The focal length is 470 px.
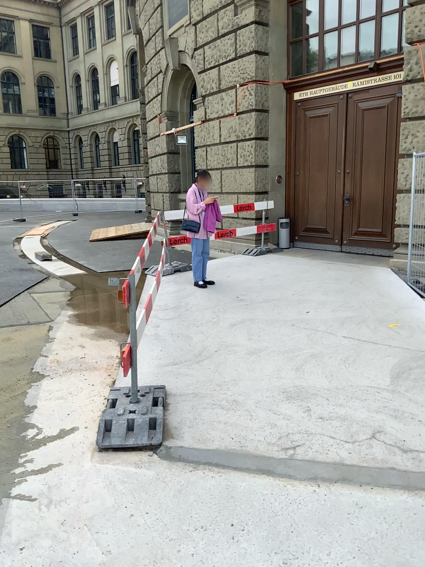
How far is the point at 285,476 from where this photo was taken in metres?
2.59

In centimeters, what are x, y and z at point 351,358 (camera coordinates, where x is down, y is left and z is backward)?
(67, -121, -410)

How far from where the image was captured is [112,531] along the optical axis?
216 cm

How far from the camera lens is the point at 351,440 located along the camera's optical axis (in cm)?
289

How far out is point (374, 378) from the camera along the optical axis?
12.2ft

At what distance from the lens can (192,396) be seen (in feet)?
11.4

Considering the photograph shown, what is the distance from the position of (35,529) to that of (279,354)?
2532 mm

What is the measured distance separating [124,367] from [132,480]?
78 centimetres

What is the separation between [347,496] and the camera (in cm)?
244

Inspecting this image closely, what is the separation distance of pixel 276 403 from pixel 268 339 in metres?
1.27

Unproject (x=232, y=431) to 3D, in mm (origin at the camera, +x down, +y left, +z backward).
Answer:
(956, -121, -3004)

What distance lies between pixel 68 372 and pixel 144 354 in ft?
2.20

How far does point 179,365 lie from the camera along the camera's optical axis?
13.3 feet

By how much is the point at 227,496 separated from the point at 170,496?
0.30 metres

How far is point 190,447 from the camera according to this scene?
9.32 feet

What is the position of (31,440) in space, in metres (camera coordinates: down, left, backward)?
(1.00, 1.15, -2.96)

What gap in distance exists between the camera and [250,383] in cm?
369
